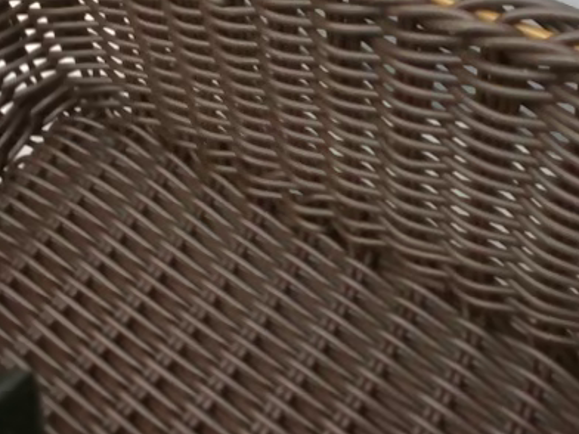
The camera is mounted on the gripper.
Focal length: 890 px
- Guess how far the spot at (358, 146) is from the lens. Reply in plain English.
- From the lens, the spot at (358, 146) is about 24.7 cm away.
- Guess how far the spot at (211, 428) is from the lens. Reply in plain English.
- From the lens, the spot at (211, 428) is about 26.3 cm away.
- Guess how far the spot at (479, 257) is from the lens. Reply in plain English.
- From the lens, the spot at (479, 257) is about 24.4 cm away.
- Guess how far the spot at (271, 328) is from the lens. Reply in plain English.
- From the lens, the spot at (271, 328) is about 27.5 cm away.
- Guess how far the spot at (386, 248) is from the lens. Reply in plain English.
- From the lens, the spot at (386, 248) is about 26.7 cm away.
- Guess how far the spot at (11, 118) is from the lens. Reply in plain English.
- From the lens, the spot at (11, 118) is about 32.0 cm away.
